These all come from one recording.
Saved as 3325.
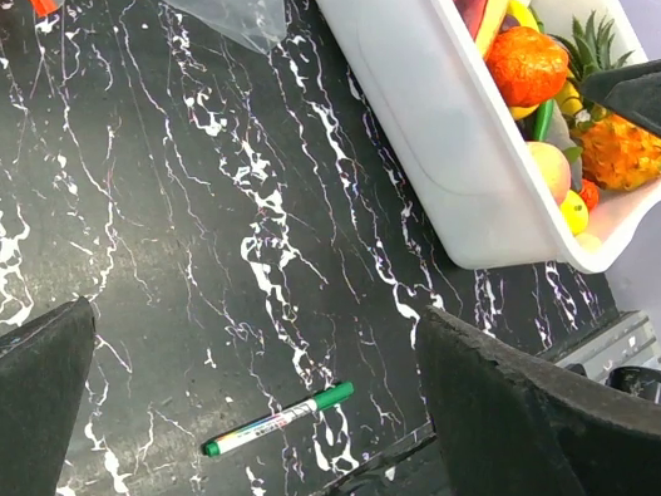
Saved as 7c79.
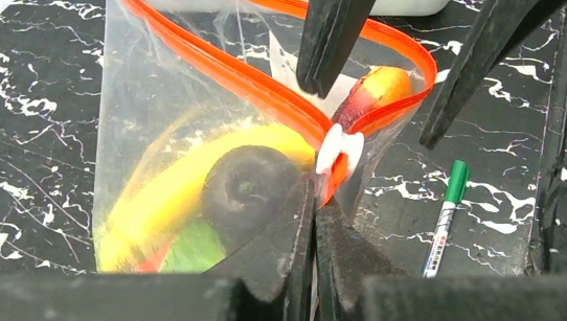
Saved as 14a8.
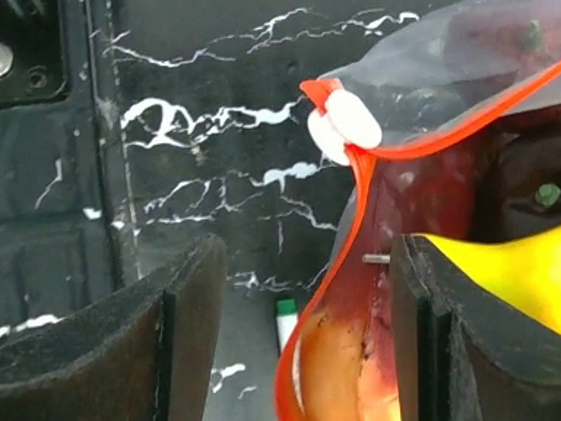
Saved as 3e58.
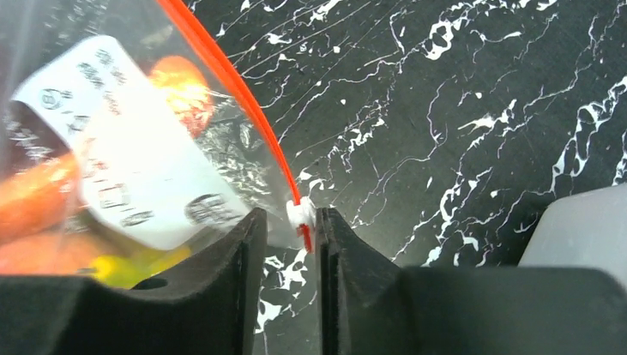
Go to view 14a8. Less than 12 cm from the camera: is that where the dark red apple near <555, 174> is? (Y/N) N.
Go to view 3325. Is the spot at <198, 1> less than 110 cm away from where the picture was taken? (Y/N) Y.
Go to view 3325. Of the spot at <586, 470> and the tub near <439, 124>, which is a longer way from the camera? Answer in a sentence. Looking at the spot at <586, 470> and the tub near <439, 124>, the one further back is the tub near <439, 124>.
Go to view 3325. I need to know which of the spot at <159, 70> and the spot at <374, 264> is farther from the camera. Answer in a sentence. Of the two, the spot at <159, 70> and the spot at <374, 264>, the farther is the spot at <374, 264>.
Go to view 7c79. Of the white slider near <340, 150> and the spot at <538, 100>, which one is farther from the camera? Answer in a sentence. Of the spot at <538, 100> and the white slider near <340, 150>, the one farther from the camera is the spot at <538, 100>.
